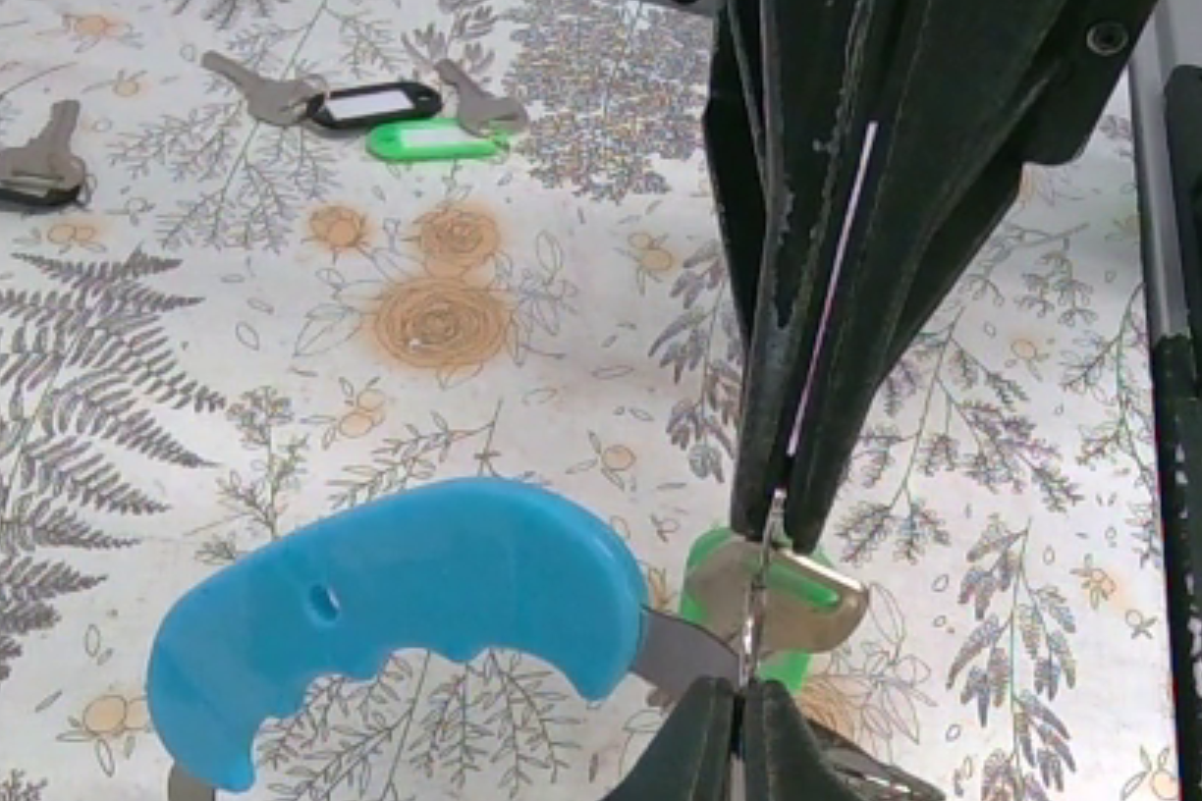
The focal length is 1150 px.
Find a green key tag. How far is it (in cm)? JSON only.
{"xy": [410, 142], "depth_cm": 40.4}
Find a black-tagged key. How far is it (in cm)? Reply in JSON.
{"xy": [357, 107], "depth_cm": 40.6}
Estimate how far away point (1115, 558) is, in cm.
34.2
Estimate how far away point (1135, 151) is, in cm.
46.8
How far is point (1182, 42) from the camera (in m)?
0.514
